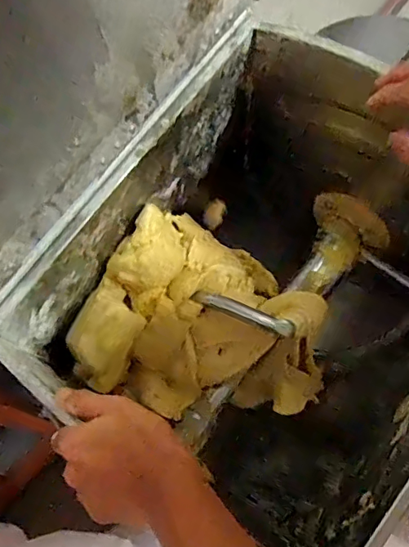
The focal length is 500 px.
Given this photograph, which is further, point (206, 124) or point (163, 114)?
point (206, 124)

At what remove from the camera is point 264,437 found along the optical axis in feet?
2.716

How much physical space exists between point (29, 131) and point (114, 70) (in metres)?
0.099

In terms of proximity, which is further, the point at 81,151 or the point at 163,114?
the point at 163,114

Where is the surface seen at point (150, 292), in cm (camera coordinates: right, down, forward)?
(-6.4, 2.5, 59.7)

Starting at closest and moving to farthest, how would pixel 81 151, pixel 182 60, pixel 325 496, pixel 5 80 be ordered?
1. pixel 5 80
2. pixel 81 151
3. pixel 182 60
4. pixel 325 496

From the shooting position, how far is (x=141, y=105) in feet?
1.697

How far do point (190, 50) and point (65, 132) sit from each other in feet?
0.544

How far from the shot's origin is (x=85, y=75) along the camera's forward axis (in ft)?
1.509

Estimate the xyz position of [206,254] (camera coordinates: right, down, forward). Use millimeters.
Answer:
(4, -22, 677)

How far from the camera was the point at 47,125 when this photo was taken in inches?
17.70

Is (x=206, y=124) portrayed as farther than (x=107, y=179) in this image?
Yes

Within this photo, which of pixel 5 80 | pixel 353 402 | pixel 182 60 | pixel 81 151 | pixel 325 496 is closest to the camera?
pixel 5 80

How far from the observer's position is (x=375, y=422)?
0.795 m

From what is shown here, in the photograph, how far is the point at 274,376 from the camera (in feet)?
2.219

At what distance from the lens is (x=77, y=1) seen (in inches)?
16.59

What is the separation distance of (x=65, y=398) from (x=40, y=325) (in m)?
0.161

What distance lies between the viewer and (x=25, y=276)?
49.0 cm

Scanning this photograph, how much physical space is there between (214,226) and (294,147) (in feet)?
0.653

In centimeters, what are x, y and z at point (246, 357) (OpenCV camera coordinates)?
(5.6, 11.2, 63.7)

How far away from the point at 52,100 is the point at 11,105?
0.039 m

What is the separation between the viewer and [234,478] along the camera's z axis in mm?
778

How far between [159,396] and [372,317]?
1.282 feet
